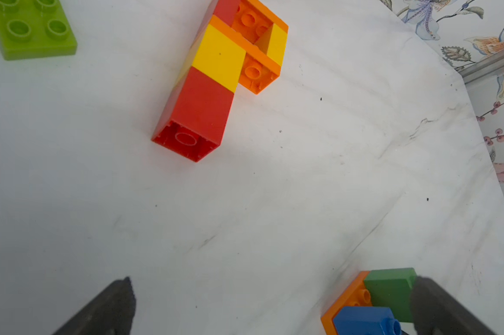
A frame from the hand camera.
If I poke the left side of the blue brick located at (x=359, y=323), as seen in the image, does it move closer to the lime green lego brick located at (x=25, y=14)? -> no
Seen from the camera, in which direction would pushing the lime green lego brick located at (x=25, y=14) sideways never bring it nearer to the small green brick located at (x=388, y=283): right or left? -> left
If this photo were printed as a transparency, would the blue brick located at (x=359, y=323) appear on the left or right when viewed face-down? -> left
